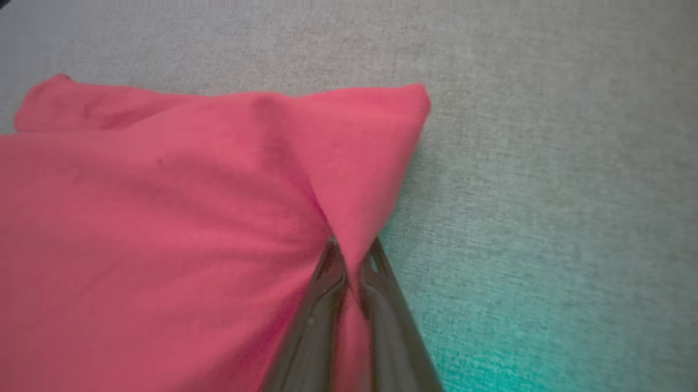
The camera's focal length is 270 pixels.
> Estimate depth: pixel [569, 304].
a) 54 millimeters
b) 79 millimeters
b) 79 millimeters
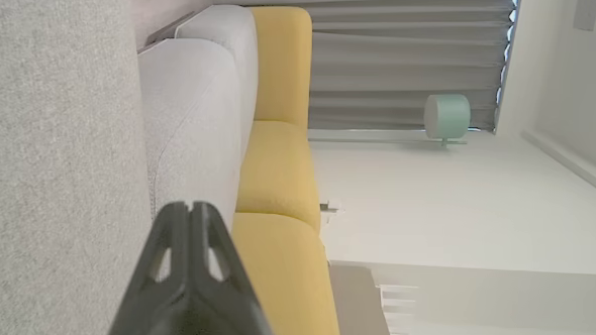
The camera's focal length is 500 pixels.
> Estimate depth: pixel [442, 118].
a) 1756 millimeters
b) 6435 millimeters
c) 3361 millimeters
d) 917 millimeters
c) 3361 millimeters
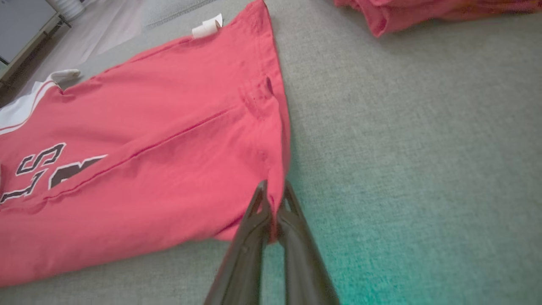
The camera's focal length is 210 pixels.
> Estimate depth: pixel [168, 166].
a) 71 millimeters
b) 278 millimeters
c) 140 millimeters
c) 140 millimeters
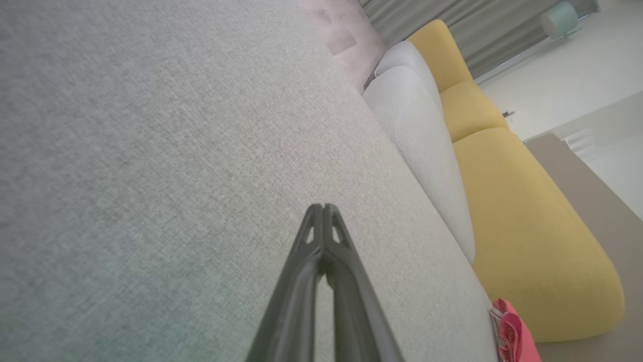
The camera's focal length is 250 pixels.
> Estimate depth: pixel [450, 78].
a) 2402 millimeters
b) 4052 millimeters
a) 2402 millimeters
